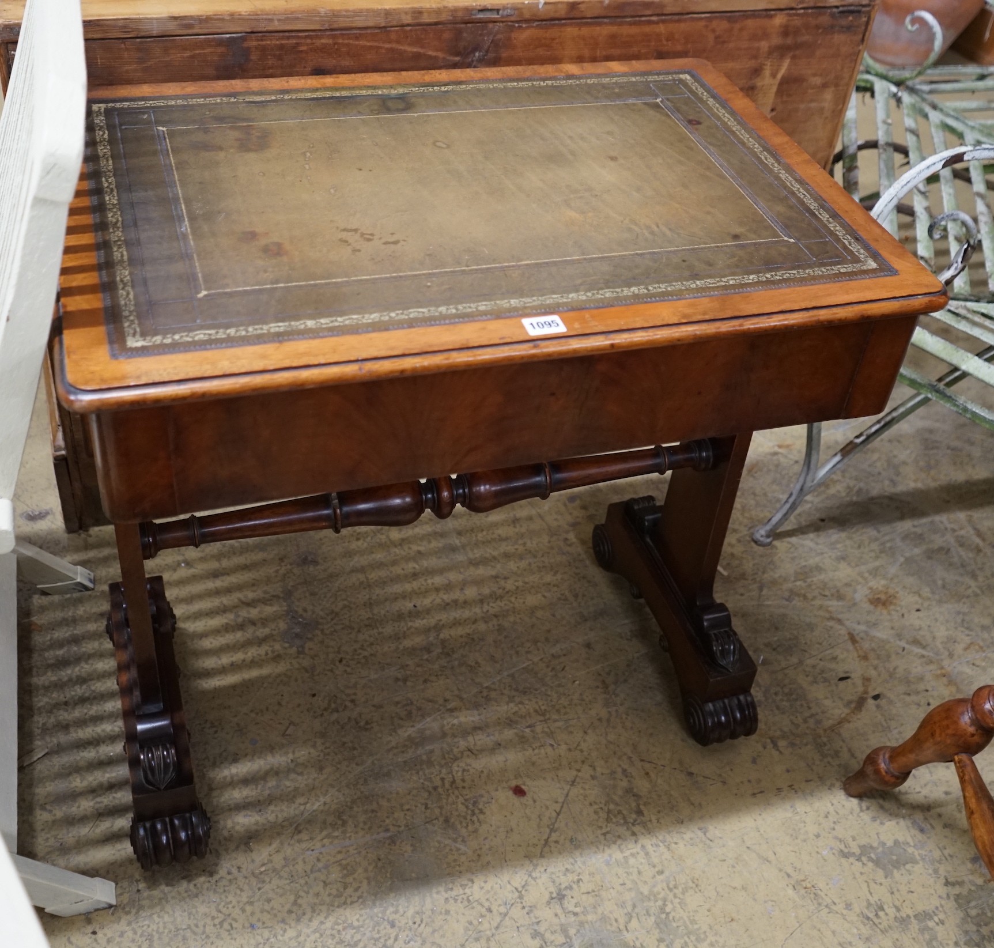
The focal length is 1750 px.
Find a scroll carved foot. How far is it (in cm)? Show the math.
Pixel: (157, 741)
Edges: (147, 580), (171, 862)
Apparent span = √((171 - 147)² + (862 - 580)²) = 283 px
Real span ≈ 28.6 cm
Distance = focal length · real span / apparent span = 1750 · 28.6 / 283 = 176.9 cm
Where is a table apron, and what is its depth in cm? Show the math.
Pixel: (482, 418)
Edges: (101, 472), (899, 359)
Apparent span = √((899 - 101)² + (472 - 359)²) = 806 px
Real span ≈ 71.1 cm
Distance = focal length · real span / apparent span = 1750 · 71.1 / 806 = 154.4 cm
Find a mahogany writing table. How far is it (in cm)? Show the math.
Pixel: (455, 335)
Edges: (61, 389), (932, 275)
Apparent span = √((932 - 61)² + (389 - 275)²) = 878 px
Real span ≈ 80.5 cm
Distance = focal length · real span / apparent span = 1750 · 80.5 / 878 = 160.4 cm
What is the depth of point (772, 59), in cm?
219.0
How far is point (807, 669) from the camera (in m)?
2.08
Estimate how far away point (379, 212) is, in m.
1.62
